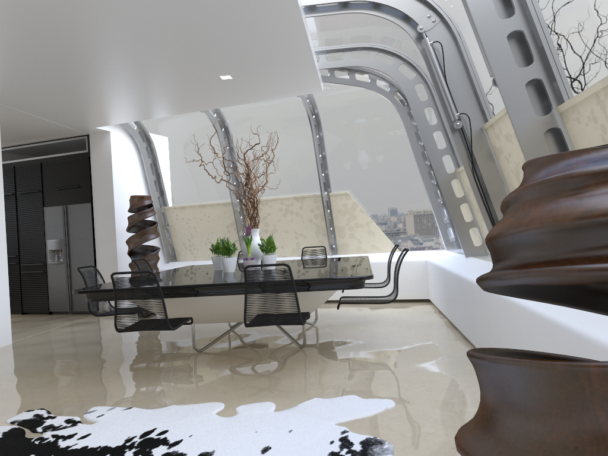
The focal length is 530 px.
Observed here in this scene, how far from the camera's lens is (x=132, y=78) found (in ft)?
18.8

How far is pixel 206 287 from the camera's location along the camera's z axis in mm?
4196

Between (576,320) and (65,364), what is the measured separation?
447 centimetres

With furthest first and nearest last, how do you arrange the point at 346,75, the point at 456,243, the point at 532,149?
1. the point at 456,243
2. the point at 346,75
3. the point at 532,149

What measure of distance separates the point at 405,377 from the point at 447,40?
2.79 meters

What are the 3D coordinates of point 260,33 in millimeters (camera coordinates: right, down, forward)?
(-386, -1719, 4655)

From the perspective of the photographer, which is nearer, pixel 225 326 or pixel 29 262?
pixel 225 326

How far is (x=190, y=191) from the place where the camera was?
9.19m

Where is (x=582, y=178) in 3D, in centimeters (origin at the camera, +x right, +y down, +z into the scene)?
(40, -7, 76)

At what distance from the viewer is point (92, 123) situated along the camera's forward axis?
25.2ft

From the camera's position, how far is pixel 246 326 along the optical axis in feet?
12.8

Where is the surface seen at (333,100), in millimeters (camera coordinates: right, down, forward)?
(435, -1883, 7787)

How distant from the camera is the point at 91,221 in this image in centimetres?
845

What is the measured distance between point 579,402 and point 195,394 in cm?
344

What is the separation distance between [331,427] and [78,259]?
22.2 feet

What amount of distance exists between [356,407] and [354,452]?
2.23ft

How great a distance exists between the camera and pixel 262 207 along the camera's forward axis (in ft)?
28.7

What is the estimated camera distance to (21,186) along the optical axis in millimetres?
8991

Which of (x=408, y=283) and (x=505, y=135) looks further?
(x=408, y=283)

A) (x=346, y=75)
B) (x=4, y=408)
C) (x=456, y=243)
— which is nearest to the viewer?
(x=4, y=408)

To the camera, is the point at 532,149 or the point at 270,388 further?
the point at 270,388

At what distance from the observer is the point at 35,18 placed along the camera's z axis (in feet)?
13.4

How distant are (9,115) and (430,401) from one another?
6.48m
